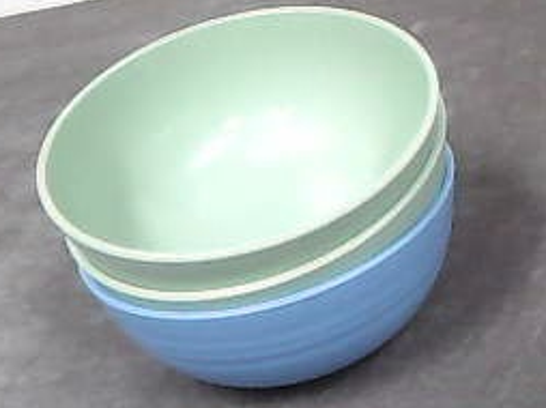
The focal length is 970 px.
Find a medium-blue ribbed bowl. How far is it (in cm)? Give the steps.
Location: (302, 336)
Opposite edges: (139, 343), (446, 243)
Size in pixels = √((446 - 139)² + (343 - 243)²) = 323 px
Real size ≈ 10.5 cm
Depth = focal length · real size / size in pixels = 970 · 10.5 / 323 = 31.5 cm
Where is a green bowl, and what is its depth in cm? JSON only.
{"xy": [259, 136], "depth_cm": 37.7}
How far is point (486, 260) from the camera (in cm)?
36.9
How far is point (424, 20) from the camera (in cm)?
57.8
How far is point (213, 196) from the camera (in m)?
0.378
